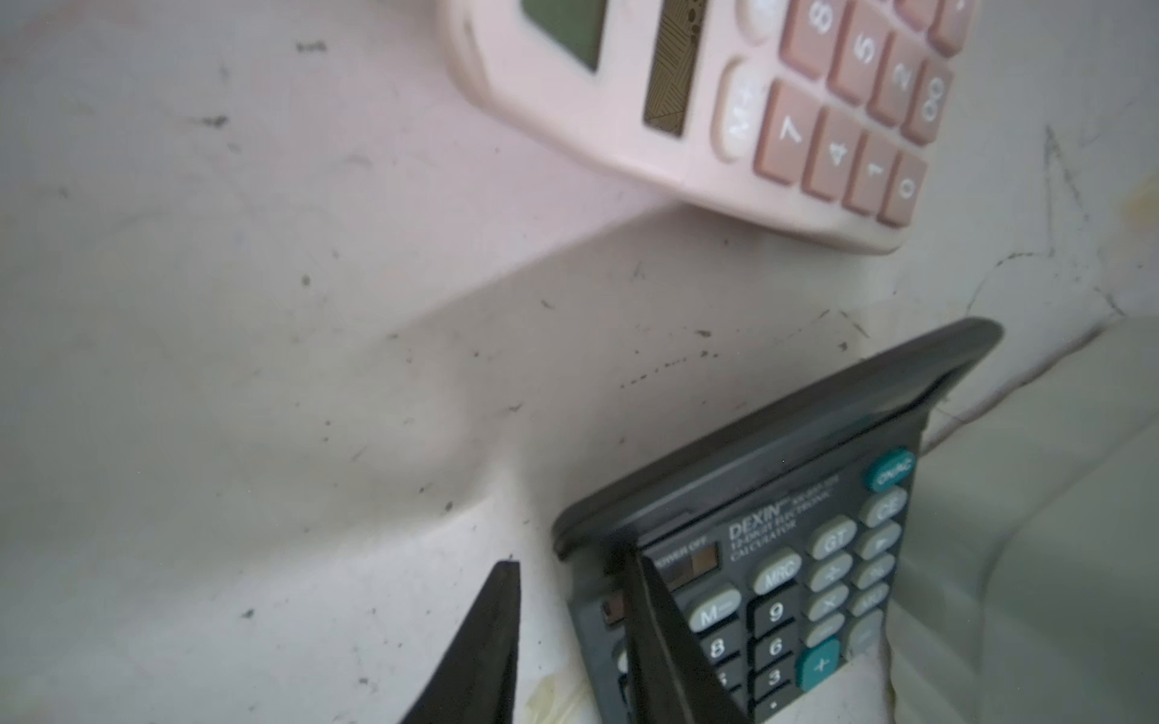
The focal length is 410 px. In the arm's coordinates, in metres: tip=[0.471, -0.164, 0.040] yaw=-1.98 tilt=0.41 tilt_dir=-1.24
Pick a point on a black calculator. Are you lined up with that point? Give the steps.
Black calculator: at (766, 516)
Where the gripper would land: (572, 582)
Offset right in the image ~ 0.051 m
Offset up in the image ~ 0.008 m
Image right, in the arm's axes = (cos(yaw), sin(yaw)) = (cos(-1.98), sin(-1.98)) = (-0.398, -0.917)
Image up, in the arm's axes = (-sin(yaw), cos(yaw)) = (0.917, -0.398)
Move = offset right * image right + offset up * image up = 0.051 * (-0.398, -0.917) + 0.008 * (0.917, -0.398) = (-0.013, -0.050) m
Target = tip + move = (0.471, -0.164) + (-0.013, -0.050) = (0.458, -0.214) m
Length of the move = sqrt((-0.013)**2 + (-0.050)**2) = 0.052 m
Lined up (within 0.02 m)? 0.052 >= 0.02, so no
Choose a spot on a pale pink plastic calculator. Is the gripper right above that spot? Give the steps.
Pale pink plastic calculator: at (770, 107)
Where the gripper would land: (572, 582)
Offset right in the image ~ 0.043 m
Offset up in the image ~ 0.098 m
Image right, in the arm's axes = (cos(yaw), sin(yaw)) = (cos(-1.98), sin(-1.98)) = (-0.398, -0.917)
Image up, in the arm's axes = (-sin(yaw), cos(yaw)) = (0.917, -0.398)
Move = offset right * image right + offset up * image up = 0.043 * (-0.398, -0.917) + 0.098 * (0.917, -0.398) = (0.073, -0.078) m
Target = tip + move = (0.471, -0.164) + (0.073, -0.078) = (0.544, -0.242) m
Length of the move = sqrt(0.073**2 + (-0.078)**2) = 0.107 m
Lined up (within 0.02 m)? 0.107 >= 0.02, so no
